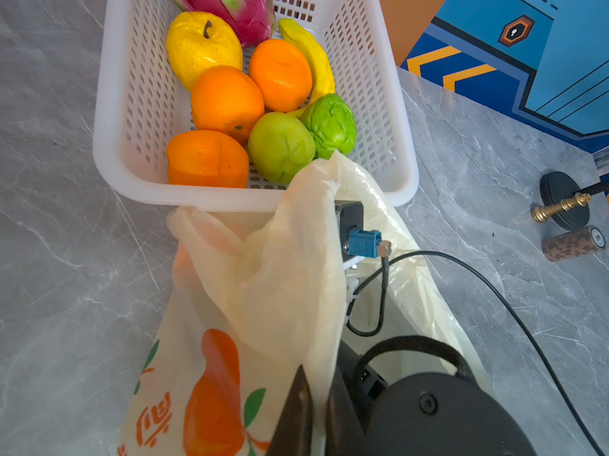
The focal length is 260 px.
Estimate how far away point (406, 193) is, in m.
0.251
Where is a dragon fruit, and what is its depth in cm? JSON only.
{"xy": [248, 15], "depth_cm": 29.9}
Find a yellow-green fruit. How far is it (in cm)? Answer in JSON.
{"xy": [204, 46], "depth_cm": 26.0}
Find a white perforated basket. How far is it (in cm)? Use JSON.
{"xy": [142, 114], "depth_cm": 21.7}
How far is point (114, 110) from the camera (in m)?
0.180
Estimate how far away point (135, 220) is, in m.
0.260
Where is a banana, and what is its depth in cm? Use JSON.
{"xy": [295, 34], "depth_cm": 36.0}
